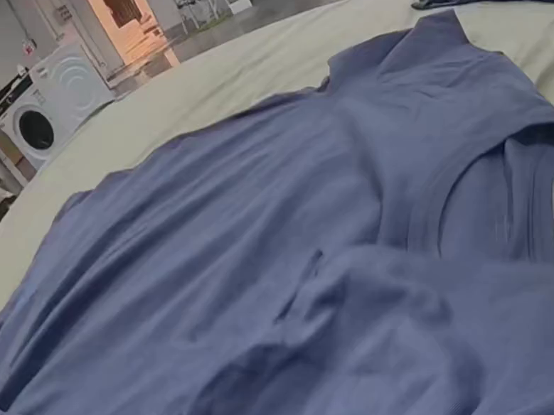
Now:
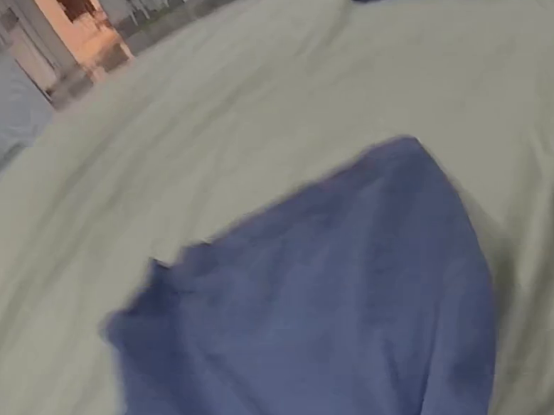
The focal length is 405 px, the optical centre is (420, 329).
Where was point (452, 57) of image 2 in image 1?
[469, 32]
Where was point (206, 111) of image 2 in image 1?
[314, 57]
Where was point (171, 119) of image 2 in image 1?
[285, 62]
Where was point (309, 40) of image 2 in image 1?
[381, 25]
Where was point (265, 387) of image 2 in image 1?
[374, 120]
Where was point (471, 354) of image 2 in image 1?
[466, 102]
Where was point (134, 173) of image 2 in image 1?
[262, 85]
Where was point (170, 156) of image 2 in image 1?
[292, 75]
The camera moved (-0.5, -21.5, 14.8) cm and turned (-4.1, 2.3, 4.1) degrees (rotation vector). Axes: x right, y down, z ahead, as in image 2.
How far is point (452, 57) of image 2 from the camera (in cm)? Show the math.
In image 1: (469, 32)
Lens distortion: too large to triangulate
Depth ≈ 25.2 cm
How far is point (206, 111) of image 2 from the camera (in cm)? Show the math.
In image 1: (314, 57)
Lens distortion: too large to triangulate
Depth ≈ 30.1 cm
